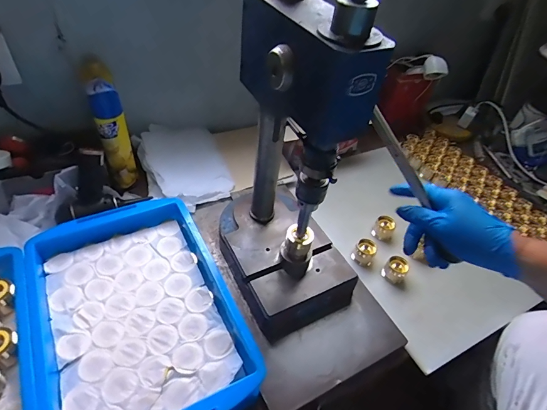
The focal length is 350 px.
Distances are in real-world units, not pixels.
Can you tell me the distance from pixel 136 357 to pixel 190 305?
95mm

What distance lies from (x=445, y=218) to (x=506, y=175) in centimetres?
67.1

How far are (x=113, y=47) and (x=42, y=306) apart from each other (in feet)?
1.624

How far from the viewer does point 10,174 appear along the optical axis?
61.1cm

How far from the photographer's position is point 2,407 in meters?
0.401

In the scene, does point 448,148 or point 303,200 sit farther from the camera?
point 448,148

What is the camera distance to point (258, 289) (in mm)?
546

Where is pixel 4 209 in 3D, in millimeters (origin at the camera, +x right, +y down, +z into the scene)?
(-486, 8, 629)

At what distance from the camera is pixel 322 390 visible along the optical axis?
19.40 inches

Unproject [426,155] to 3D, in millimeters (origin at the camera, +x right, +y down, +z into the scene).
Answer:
(398, -130, 909)

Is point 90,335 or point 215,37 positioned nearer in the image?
point 90,335

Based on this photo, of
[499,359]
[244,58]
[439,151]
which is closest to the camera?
[244,58]

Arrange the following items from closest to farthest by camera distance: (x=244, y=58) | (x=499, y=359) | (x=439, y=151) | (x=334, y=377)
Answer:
(x=244, y=58), (x=334, y=377), (x=499, y=359), (x=439, y=151)

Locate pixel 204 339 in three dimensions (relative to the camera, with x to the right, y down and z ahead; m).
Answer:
(-0.095, 0.184, 0.477)

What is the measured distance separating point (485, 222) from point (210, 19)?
63.1cm

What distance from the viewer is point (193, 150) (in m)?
0.833

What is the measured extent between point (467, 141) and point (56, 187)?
102.4 centimetres

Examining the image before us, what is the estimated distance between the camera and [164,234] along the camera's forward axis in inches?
23.58

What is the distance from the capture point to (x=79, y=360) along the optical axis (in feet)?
1.462

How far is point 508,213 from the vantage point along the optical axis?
2.540ft

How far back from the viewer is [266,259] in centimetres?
59.1

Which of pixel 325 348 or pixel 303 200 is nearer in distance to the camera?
pixel 303 200

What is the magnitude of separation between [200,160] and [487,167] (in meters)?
0.720
